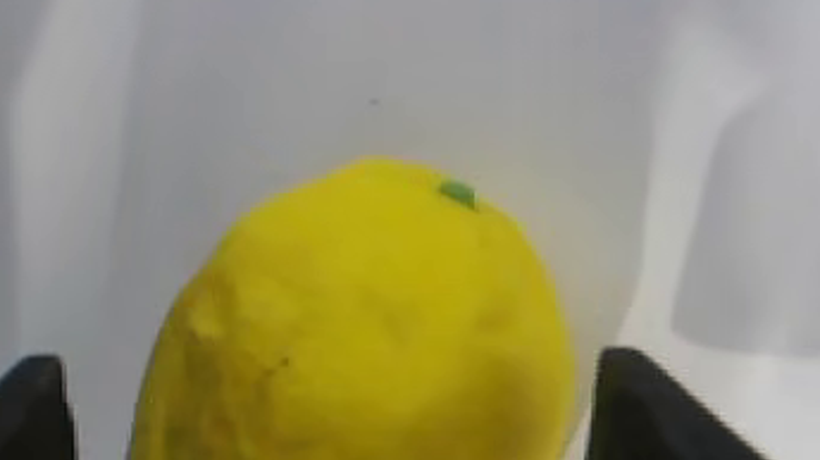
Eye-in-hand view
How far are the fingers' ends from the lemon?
~3 millimetres

